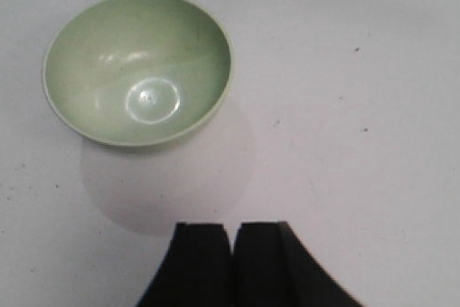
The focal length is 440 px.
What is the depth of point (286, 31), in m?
0.40
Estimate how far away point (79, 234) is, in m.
0.32
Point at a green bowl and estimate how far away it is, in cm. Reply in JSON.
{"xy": [137, 69], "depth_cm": 38.6}
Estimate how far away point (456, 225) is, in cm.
32.5
